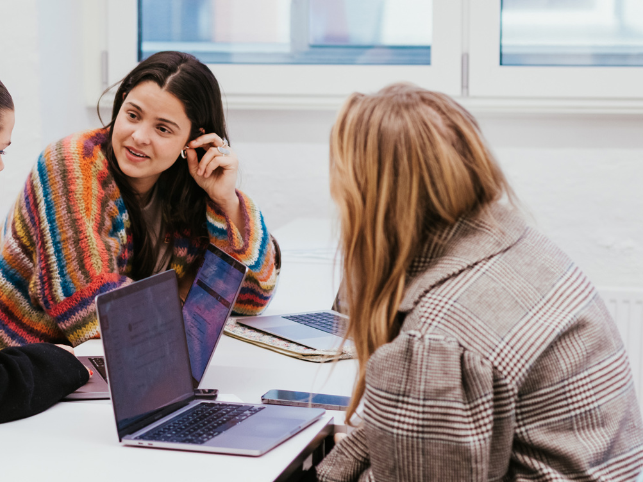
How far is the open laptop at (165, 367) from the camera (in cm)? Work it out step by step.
Edge pixels: (98, 297), (266, 452)
Actual size ≈ 33.2 cm
Size in the image = √((266 − 98)² + (452 − 297)²) = 229 px
Focal length ≈ 2070 px
Depth = focal length × actual size / size in the image = 2070 × 33.2 / 229 = 300.1 cm
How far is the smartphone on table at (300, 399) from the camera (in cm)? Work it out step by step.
Edge pixels: (262, 395), (348, 403)
Actual size ≈ 13.1 cm
Size in the image = √((348 − 262)² + (403 − 395)²) = 86 px
Depth = focal length × actual size / size in the image = 2070 × 13.1 / 86 = 315.3 cm
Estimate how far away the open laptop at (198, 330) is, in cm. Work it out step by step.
Edge pixels: (68, 398), (247, 267)
Actual size ≈ 34.7 cm
Size in the image = √((247 − 68)² + (398 − 267)²) = 222 px
Depth = focal length × actual size / size in the image = 2070 × 34.7 / 222 = 323.6 cm
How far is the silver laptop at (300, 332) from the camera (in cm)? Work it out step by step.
Edge pixels: (236, 319), (349, 319)
Actual size ≈ 19.2 cm
Size in the image = 349 − 236 = 113 px
Depth = focal length × actual size / size in the image = 2070 × 19.2 / 113 = 351.7 cm
